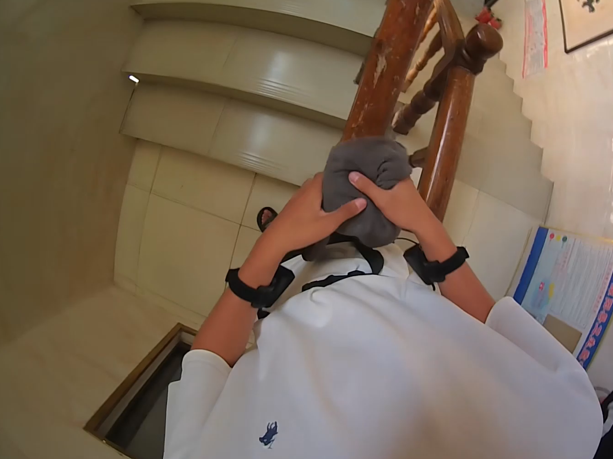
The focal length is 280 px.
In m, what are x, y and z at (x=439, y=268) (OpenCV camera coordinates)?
(0.193, 0.058, 0.375)

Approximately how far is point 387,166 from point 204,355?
37.0 centimetres

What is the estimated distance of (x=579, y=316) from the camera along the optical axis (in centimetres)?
80.8

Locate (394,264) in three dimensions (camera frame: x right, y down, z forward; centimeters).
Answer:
(16.2, 6.6, 49.8)

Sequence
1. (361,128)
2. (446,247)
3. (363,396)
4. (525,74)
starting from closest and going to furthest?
(363,396)
(446,247)
(361,128)
(525,74)

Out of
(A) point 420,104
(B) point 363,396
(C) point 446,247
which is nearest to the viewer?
(B) point 363,396

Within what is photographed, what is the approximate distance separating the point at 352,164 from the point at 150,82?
52.55 inches

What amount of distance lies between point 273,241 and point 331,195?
0.103 metres

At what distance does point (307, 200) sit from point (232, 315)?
0.190 metres

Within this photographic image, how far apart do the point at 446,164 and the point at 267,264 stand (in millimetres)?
484

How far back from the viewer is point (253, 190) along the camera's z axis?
1.390 meters

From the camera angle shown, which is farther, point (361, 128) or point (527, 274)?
point (527, 274)

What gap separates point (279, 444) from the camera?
0.641 ft

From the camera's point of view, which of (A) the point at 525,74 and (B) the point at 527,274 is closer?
(B) the point at 527,274

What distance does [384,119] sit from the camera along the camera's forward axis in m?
0.468

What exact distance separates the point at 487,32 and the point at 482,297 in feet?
1.939

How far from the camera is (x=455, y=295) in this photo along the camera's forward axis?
0.356 metres

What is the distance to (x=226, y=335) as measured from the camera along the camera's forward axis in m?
0.362

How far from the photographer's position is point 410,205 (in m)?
0.366

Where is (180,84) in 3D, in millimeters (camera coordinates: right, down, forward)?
(-637, -697, 1153)

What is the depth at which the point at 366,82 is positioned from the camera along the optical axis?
17.38 inches

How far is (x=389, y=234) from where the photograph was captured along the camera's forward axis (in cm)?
39.5
